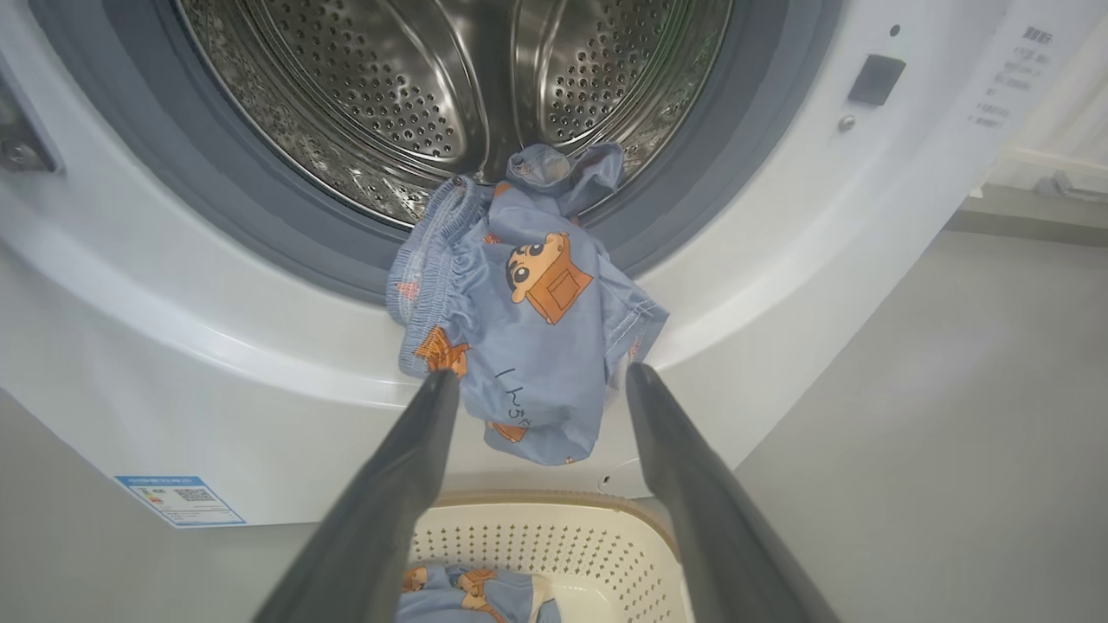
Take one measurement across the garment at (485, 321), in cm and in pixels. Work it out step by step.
Real size ≈ 13.5 cm
Opposite edges: (401, 345), (631, 282)
Size in the image = sqrt((631 - 401)^2 + (345 - 282)^2) = 238 px
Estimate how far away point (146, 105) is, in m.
0.164
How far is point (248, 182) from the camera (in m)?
0.208
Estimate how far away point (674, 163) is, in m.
0.247
